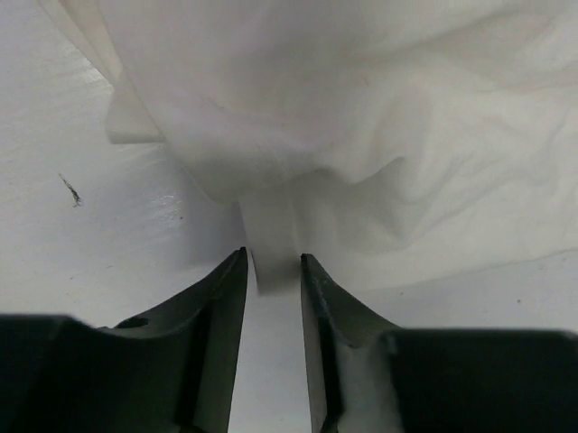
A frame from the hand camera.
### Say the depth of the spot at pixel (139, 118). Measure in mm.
around 129 mm

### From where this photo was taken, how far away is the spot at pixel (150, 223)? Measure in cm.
around 15 cm

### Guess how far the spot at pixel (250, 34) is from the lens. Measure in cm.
around 11 cm

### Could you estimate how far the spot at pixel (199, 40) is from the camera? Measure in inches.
around 5 in

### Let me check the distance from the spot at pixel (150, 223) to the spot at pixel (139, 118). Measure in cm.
around 4 cm

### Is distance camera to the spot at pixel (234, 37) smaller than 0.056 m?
no

